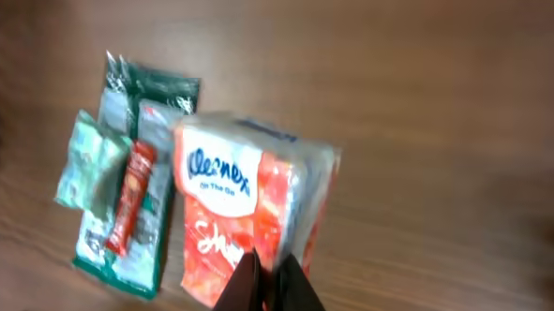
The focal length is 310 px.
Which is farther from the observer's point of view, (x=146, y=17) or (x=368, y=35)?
(x=146, y=17)

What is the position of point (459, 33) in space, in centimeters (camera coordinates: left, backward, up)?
(-15.7, -26.2, 10.5)

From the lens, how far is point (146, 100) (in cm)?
35.8

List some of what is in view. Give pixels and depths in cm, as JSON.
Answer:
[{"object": "kleenex pack", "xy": [246, 208], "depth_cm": 9.3}]

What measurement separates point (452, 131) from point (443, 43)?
0.077m

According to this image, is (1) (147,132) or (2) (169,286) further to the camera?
(2) (169,286)

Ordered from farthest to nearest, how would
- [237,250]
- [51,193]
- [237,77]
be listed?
[51,193] → [237,77] → [237,250]

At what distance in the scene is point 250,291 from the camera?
2.66 inches

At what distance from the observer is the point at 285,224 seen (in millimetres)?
86

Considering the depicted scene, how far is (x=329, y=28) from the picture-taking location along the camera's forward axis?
29.6 centimetres

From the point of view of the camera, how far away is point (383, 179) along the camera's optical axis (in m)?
0.292

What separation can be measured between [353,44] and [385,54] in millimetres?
31

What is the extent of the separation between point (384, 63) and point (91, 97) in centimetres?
37.1

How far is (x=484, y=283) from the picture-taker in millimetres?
273

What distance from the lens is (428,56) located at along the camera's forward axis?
0.271 meters

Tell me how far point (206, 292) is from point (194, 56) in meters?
0.297

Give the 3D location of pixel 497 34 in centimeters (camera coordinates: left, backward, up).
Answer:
(-18.3, -25.4, 10.1)

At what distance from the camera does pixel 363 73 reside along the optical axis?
11.41 inches
